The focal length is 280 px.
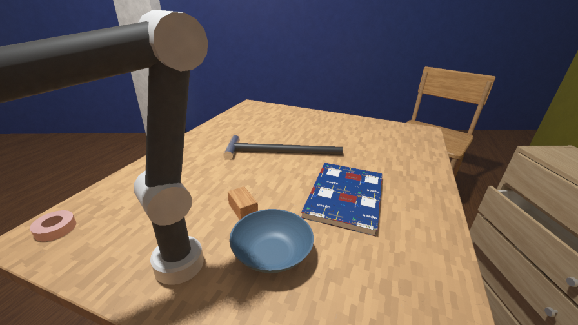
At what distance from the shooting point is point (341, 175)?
2.288 ft

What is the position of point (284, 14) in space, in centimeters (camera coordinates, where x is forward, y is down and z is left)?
(244.6, -130.8, 4.3)

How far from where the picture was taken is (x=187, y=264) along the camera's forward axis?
1.391 ft

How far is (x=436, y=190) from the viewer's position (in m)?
0.677

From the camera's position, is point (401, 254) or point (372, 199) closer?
point (401, 254)

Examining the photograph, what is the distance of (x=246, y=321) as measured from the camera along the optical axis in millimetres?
384

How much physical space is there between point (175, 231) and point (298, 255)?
0.202 metres

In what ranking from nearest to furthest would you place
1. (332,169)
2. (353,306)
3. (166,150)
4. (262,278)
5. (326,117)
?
(166,150), (353,306), (262,278), (332,169), (326,117)

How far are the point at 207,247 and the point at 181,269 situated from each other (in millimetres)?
83

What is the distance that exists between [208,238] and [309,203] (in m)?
0.216

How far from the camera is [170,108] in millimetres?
327

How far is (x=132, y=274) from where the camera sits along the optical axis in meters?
0.445

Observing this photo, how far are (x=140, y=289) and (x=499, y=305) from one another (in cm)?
137.9

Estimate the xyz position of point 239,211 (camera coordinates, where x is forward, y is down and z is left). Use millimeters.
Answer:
(549, 98, 98)

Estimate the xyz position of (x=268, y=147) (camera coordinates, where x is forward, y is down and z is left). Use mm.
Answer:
(809, -44, 61)

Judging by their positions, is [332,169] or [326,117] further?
[326,117]

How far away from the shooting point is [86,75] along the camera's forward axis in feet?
0.904

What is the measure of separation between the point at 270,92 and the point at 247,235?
7.946ft

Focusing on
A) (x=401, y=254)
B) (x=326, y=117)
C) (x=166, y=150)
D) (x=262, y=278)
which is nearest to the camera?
(x=166, y=150)

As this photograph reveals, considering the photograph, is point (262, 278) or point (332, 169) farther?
point (332, 169)

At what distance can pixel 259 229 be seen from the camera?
523mm

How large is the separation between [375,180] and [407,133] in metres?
0.392

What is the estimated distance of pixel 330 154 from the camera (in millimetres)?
817
